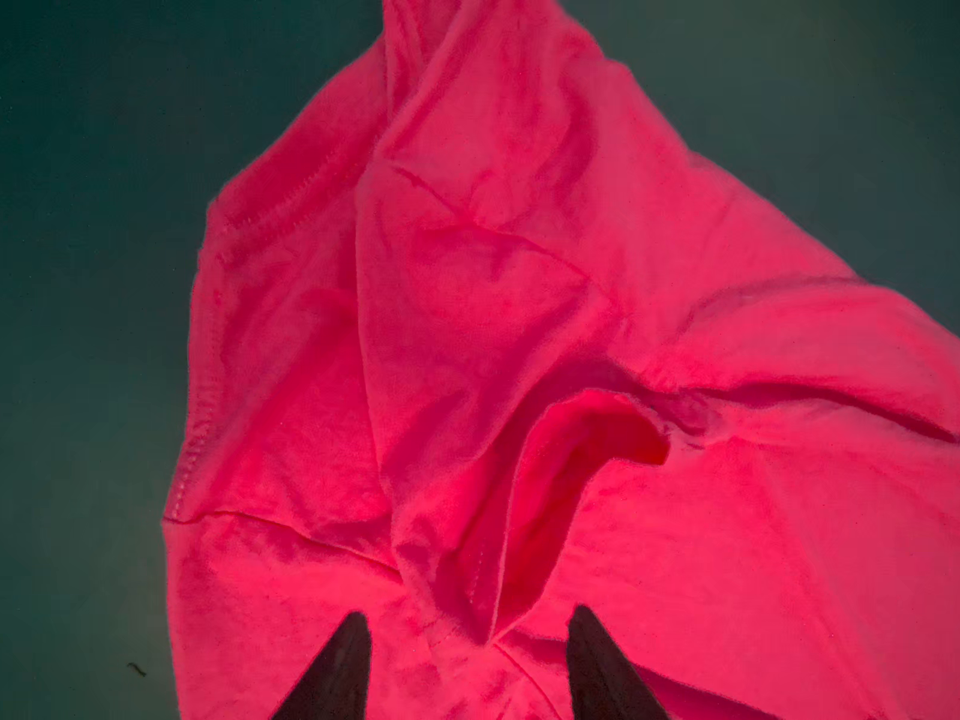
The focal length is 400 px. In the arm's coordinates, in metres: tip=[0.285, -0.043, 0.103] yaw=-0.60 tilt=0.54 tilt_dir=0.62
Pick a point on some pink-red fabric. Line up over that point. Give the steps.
Pink-red fabric: at (547, 386)
Spot straight below the gripper: (425, 513)
Gap right in the picture: about 0.057 m
Gap up in the picture: about 0.051 m
Picture right, in the arm's axes = (cos(yaw), sin(yaw)) = (cos(-0.60), sin(-0.60)) = (0.825, -0.565)
Picture up, in the arm's axes = (-sin(yaw), cos(yaw)) = (0.565, 0.825)
Move = gap right * picture right + gap up * picture up = 0.057 * (0.825, -0.565) + 0.051 * (0.565, 0.825) = (0.076, 0.010) m
Target = tip + move = (0.285, -0.043) + (0.076, 0.010) = (0.361, -0.033) m
Distance to move = sqrt(0.076^2 + 0.010^2) = 0.077 m
Already lined up (within 0.02 m)? 0.077 >= 0.02, so no
